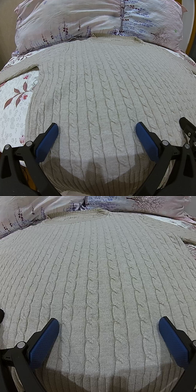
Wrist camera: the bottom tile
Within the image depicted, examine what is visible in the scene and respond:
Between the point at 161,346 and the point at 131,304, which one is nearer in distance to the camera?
the point at 161,346

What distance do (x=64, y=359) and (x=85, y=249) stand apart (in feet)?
0.532

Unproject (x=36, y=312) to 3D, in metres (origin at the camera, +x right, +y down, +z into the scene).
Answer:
(-0.069, 0.022, 0.120)

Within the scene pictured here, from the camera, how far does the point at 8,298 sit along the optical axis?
0.444ft

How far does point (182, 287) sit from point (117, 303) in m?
0.088

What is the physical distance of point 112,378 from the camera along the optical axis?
0.079m

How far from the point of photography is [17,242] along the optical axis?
10.10 inches

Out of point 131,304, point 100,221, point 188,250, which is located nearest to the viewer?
point 131,304

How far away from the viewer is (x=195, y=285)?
4.79 inches

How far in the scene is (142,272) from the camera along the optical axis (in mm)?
144

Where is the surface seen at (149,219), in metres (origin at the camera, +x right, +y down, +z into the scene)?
(0.144, -0.212, 0.271)

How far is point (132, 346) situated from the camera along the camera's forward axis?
0.093m

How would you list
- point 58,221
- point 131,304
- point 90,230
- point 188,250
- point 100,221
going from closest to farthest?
point 131,304 → point 188,250 → point 90,230 → point 100,221 → point 58,221

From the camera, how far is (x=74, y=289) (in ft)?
0.445

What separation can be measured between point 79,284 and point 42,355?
3.49 inches

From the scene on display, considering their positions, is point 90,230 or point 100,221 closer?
point 90,230

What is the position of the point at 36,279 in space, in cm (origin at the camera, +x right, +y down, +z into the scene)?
(-8.6, -1.8, 15.2)

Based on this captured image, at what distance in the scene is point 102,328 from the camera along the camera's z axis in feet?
0.348

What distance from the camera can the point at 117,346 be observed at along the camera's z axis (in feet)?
0.312

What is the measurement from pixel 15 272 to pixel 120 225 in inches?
9.77

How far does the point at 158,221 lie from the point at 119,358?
0.346 m

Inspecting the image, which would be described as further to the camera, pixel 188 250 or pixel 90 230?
pixel 90 230

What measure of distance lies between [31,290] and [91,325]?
0.304 ft
